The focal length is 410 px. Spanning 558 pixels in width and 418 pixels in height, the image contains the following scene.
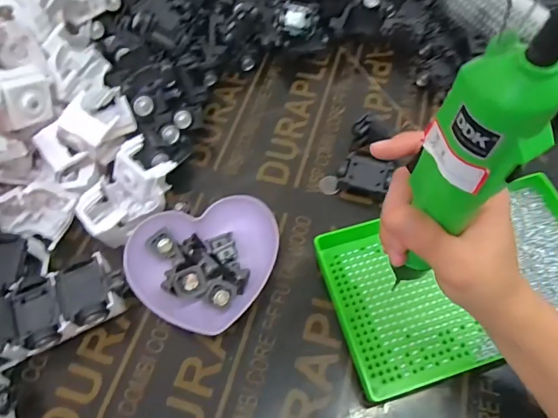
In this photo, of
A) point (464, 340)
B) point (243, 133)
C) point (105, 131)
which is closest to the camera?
point (464, 340)

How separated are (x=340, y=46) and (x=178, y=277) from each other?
391 millimetres

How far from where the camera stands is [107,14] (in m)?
0.525

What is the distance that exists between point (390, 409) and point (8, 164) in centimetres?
44.6

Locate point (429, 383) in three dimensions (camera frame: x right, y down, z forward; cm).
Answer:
(12.7, 14.7, 34.7)

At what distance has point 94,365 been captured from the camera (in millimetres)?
380

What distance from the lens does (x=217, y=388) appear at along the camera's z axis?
0.365 metres

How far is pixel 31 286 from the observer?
0.382 m

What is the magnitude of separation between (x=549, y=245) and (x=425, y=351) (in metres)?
0.158

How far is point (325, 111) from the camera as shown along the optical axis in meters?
0.519

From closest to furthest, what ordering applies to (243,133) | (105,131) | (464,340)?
1. (464,340)
2. (105,131)
3. (243,133)

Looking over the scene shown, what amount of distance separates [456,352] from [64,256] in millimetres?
397

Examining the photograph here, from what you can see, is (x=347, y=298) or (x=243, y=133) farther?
(x=243, y=133)

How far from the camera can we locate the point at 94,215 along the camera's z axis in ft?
1.415

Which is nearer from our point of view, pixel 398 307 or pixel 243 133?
pixel 398 307

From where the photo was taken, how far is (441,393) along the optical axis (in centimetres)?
34.6

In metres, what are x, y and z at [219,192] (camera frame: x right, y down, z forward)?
(-0.067, -0.019, 0.467)

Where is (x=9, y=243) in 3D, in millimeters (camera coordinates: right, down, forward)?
(-259, 33, 406)

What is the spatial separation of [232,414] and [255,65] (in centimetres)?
42.7

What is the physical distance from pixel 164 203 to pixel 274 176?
0.124 metres

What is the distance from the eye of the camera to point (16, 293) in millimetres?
377

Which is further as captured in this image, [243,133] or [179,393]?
[243,133]

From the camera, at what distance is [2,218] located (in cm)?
44.2
